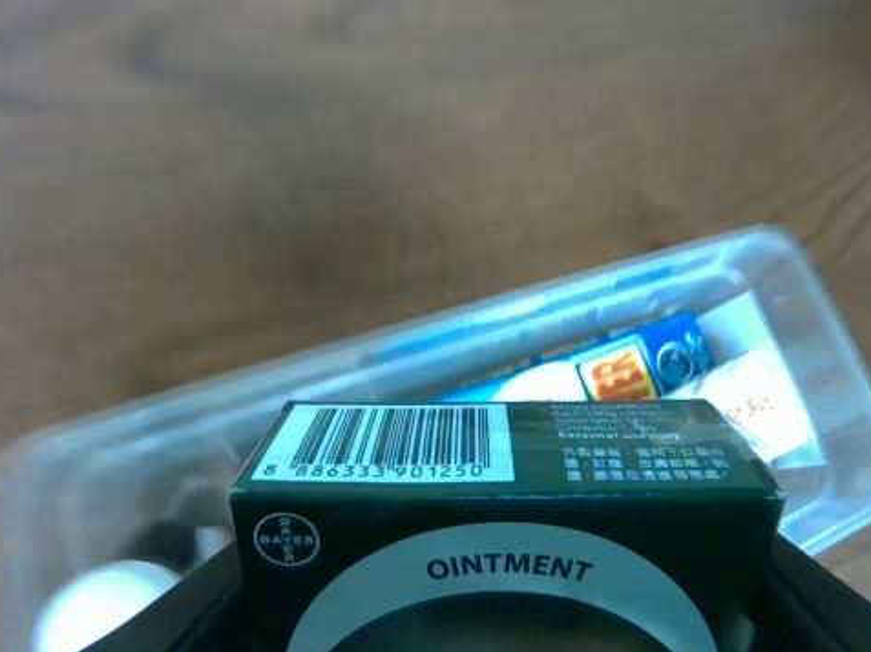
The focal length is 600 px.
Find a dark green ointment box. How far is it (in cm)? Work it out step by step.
Pixel: (519, 528)
Edges: (236, 528), (775, 528)
Span in pixels = 775 − 236 = 539 px
Real span ≈ 6.1 cm
Depth = focal length × real span ÷ span in pixels = 600 × 6.1 ÷ 539 = 6.8 cm
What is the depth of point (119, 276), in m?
0.29
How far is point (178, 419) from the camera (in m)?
0.28
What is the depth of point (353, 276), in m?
0.32
